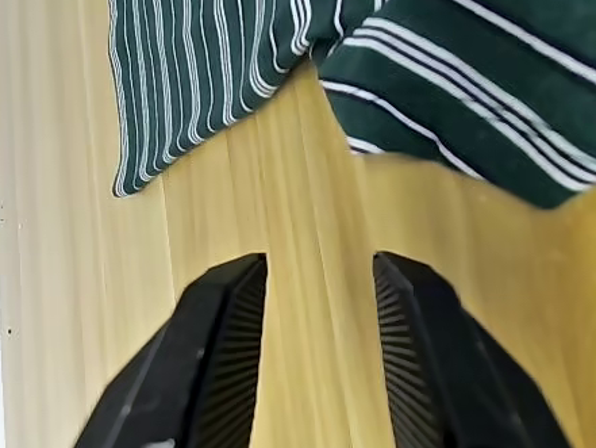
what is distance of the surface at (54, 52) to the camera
Approx. 41.9 centimeters

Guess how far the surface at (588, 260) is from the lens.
Approx. 10.0 centimeters

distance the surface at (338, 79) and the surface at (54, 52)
Approx. 40.1 centimeters

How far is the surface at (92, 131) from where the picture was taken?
Approx. 34.5 centimeters

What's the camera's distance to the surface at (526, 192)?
Approx. 10.9 centimeters

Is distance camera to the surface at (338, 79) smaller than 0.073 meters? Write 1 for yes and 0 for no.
0

